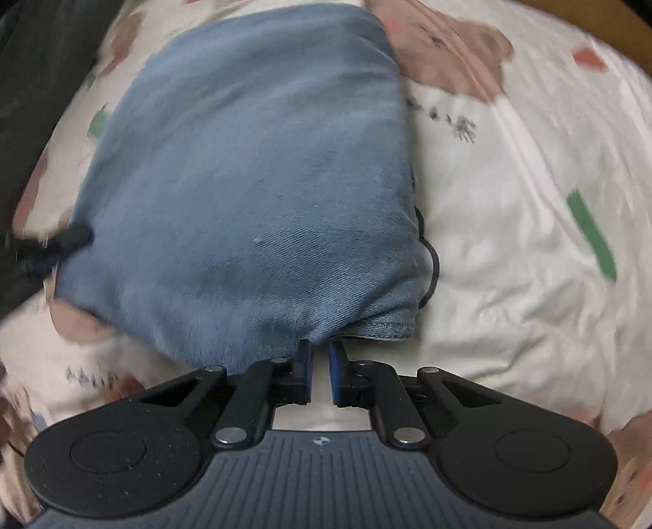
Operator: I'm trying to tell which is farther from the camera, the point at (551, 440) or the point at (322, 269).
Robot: The point at (322, 269)
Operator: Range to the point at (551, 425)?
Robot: About 5.1cm
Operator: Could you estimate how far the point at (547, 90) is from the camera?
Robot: About 21.9cm
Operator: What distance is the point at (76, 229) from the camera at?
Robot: About 17.5cm
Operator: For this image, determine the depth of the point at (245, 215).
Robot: About 17.8cm
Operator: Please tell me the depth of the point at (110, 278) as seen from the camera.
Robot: About 17.7cm
